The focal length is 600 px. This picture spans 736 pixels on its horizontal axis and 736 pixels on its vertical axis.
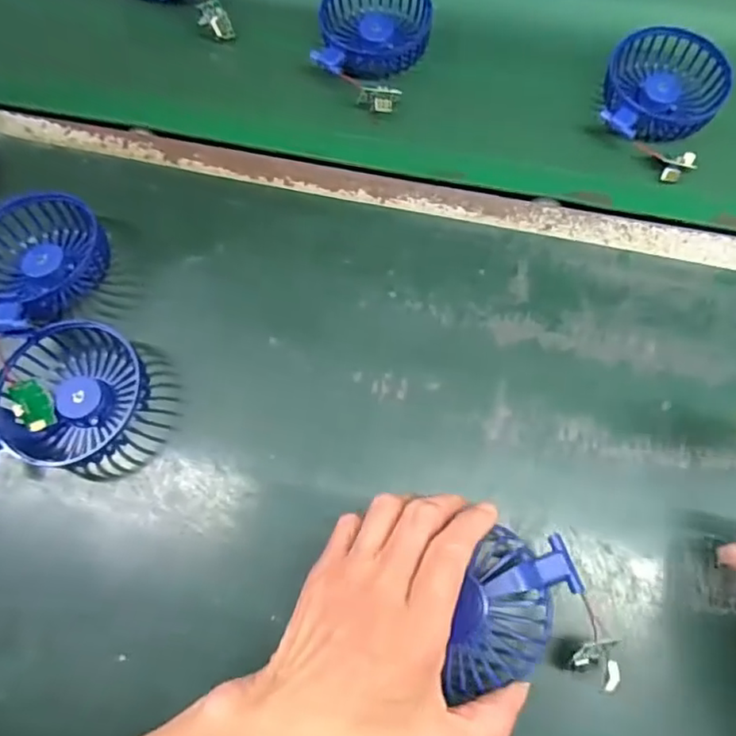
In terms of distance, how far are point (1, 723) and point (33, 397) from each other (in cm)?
18.0

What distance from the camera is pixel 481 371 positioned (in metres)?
0.39

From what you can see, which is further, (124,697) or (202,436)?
(202,436)

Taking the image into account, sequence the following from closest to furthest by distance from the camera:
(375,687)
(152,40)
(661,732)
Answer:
1. (375,687)
2. (661,732)
3. (152,40)

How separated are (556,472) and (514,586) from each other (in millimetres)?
88

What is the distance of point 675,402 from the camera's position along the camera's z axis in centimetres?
37.4

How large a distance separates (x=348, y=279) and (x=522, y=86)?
0.699ft

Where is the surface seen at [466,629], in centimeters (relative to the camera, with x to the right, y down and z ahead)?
(4.9, 12.9, 29.9)

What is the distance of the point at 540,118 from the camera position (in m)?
0.46

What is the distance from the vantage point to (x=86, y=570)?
364 millimetres

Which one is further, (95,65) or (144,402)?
(95,65)

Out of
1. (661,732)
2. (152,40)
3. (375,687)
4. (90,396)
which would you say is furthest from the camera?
(152,40)

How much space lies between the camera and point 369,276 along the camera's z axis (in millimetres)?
413

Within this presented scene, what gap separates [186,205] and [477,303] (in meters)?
0.23

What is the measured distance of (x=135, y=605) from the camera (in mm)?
356

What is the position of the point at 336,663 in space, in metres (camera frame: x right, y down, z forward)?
(-0.014, 0.130, 0.270)

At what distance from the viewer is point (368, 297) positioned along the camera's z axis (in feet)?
1.34

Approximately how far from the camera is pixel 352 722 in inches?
10.17

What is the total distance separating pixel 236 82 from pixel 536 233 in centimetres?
28.0

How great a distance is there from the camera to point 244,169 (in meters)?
0.45

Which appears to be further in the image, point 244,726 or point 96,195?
point 96,195

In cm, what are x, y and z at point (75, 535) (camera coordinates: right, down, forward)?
(-17.4, 10.0, 36.8)

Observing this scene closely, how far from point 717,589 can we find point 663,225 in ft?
0.79
